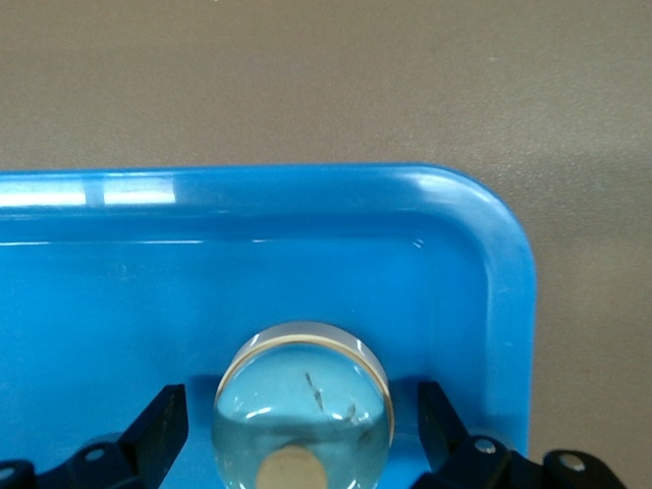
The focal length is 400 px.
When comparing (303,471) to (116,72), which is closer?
(303,471)

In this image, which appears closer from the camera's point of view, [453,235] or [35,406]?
[453,235]

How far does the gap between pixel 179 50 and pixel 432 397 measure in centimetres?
15.0

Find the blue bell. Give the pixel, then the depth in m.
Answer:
[303,397], 0.114 m

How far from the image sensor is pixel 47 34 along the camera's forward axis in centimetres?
14.0

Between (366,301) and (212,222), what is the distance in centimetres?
6.1

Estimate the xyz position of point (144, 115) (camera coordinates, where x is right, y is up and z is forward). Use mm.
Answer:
(-67, 48, 143)

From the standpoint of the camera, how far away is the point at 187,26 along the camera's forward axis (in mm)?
138

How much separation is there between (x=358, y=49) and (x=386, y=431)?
12.8cm

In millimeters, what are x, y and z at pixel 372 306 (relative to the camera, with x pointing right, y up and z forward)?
(16, -22, 145)

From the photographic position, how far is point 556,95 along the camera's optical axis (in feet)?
0.446

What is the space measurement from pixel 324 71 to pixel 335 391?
0.350 feet

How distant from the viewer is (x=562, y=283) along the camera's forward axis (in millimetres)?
144

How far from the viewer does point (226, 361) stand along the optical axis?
150 millimetres

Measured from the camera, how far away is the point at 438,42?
0.135 m

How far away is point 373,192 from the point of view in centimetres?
11.1

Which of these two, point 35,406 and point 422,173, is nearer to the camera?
point 422,173

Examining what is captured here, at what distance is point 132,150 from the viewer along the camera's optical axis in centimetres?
14.4
